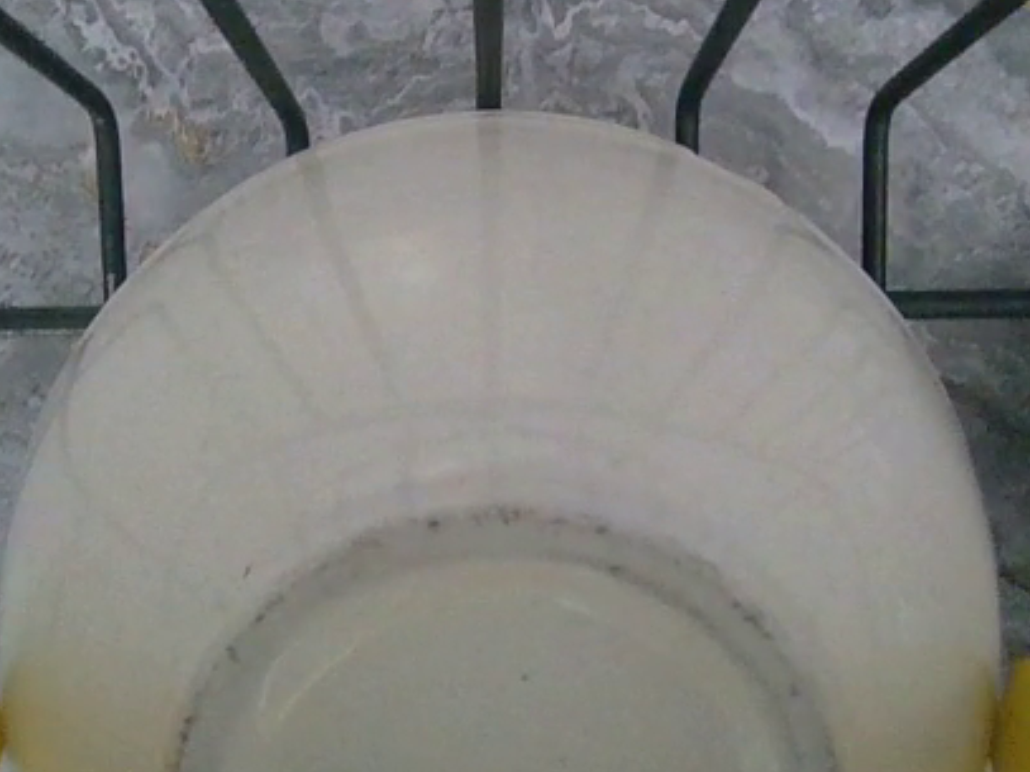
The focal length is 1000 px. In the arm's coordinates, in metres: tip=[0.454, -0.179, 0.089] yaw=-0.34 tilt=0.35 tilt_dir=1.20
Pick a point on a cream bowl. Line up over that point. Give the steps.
Cream bowl: pixel (494, 494)
Spot straight below the gripper: (494, 716)
Offset right in the picture ~ 0.000 m
Offset up in the picture ~ 0.026 m
Picture right, in the arm's axes = (cos(yaw), sin(yaw)) = (cos(-0.34), sin(-0.34)) = (0.943, -0.333)
Picture up, in the arm's axes = (-sin(yaw), cos(yaw)) = (0.333, 0.943)
Move = offset right * picture right + offset up * picture up = 0.000 * (0.943, -0.333) + 0.026 * (0.333, 0.943) = (0.009, 0.025) m
Goal = tip + move = (0.454, -0.179) + (0.009, 0.025) = (0.463, -0.154) m
Length of the move = sqrt(0.009**2 + 0.025**2) = 0.027 m
Lined up to begin with (within 0.02 m)? 0.027 >= 0.02, so no
